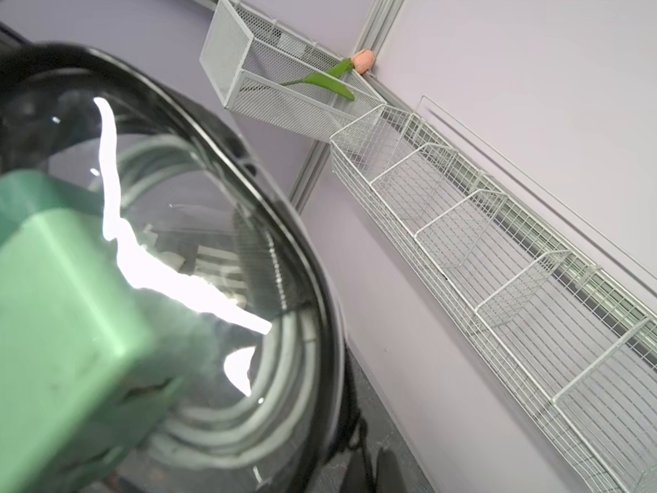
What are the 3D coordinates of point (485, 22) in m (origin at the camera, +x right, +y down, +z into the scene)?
(0.245, -0.321, 0.577)

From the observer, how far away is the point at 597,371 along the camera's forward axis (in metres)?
0.428

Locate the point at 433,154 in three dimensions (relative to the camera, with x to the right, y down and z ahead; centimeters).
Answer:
(18.2, -14.6, 64.0)

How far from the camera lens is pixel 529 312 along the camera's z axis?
0.503 meters

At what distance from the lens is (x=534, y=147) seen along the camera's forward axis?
50.1 centimetres

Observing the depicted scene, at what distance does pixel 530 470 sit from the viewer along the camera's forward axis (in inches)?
19.20

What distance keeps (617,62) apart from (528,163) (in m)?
0.144

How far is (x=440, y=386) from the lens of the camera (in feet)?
2.005

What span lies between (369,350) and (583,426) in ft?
1.246

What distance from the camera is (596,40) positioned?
1.477 ft

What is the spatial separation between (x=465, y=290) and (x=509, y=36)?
357mm

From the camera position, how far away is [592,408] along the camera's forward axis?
43.0cm

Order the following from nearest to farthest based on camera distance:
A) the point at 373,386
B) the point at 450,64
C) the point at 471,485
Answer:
the point at 471,485 < the point at 450,64 < the point at 373,386

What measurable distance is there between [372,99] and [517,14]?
0.870ft

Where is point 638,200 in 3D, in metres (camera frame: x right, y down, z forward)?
(0.356, -0.049, 0.403)

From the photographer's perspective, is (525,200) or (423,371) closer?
(525,200)

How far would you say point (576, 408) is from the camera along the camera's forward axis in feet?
1.456

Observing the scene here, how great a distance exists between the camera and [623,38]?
428 mm

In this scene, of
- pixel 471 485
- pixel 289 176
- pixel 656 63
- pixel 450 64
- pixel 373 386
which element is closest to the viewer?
pixel 656 63

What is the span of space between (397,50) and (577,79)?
0.345 metres

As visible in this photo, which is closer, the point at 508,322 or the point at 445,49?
the point at 508,322

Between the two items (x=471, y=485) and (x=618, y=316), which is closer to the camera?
(x=618, y=316)

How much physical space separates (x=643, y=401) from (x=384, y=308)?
1.356 ft
